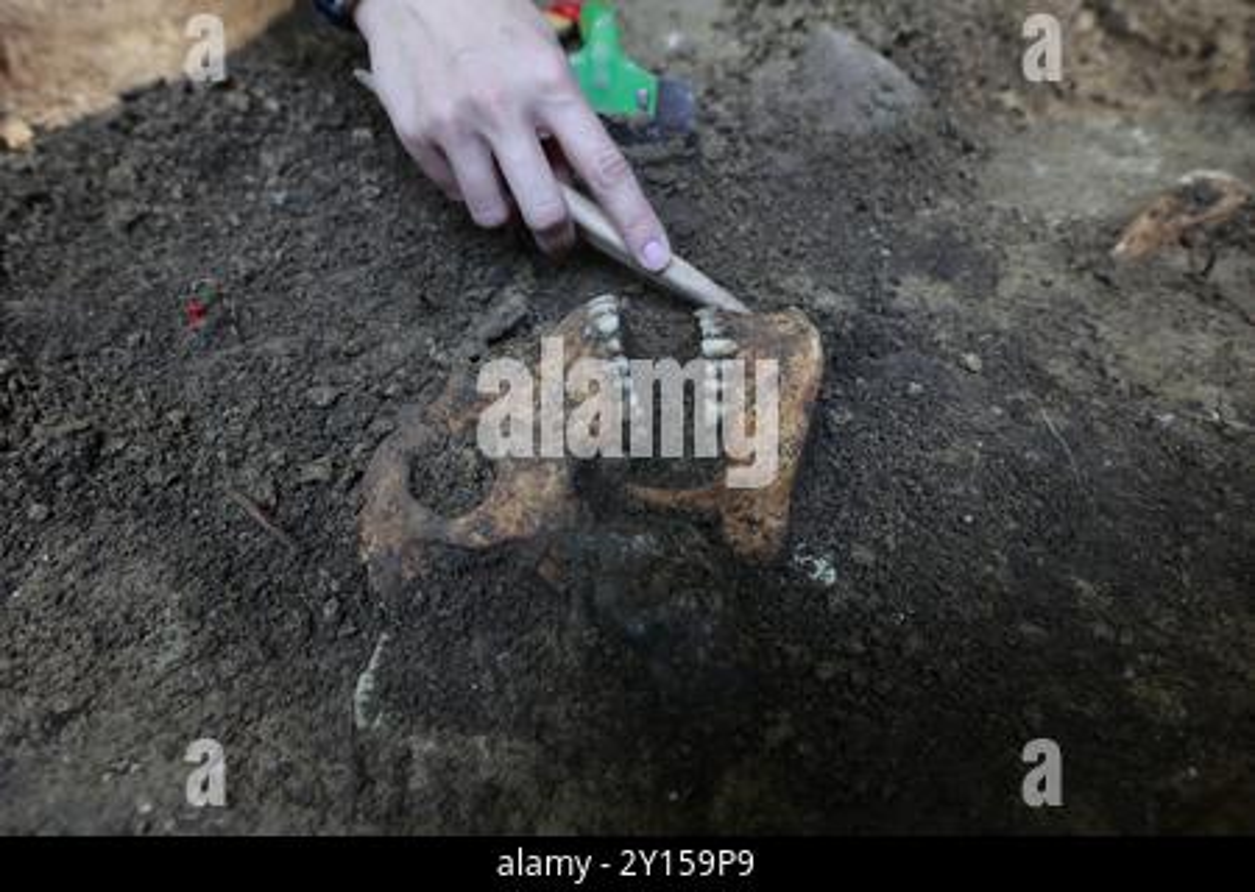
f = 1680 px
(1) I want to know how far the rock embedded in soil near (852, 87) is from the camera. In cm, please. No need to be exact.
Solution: 88cm
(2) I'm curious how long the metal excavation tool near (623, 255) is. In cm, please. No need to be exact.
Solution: 21cm
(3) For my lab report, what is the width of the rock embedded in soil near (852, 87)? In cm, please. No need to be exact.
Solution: 7cm
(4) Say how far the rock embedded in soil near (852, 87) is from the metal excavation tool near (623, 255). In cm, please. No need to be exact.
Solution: 19cm
